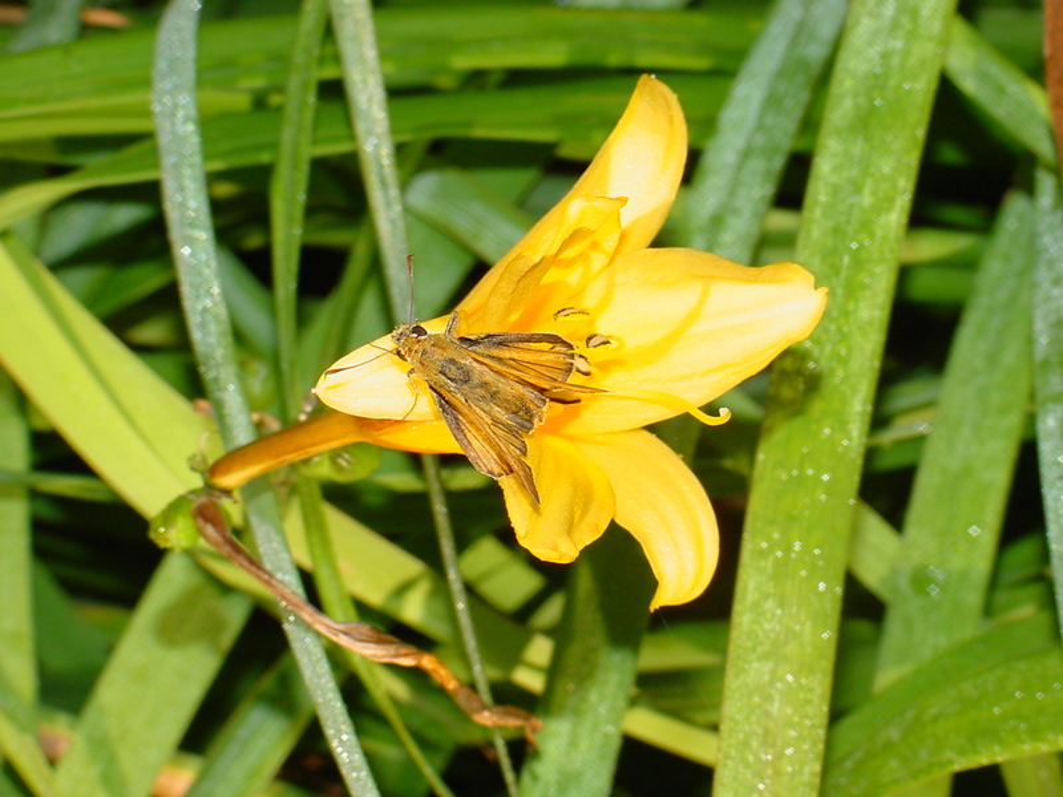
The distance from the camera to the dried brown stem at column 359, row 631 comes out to 0.183 metres.
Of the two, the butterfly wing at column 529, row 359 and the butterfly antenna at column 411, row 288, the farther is the butterfly antenna.
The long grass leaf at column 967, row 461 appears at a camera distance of 0.227 metres.
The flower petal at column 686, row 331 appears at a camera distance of 0.170 metres.
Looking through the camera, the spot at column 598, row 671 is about 0.200 metres away.
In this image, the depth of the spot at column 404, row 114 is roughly 0.233 metres.
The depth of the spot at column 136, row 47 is 0.227 metres.
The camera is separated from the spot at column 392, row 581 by 0.221 metres.
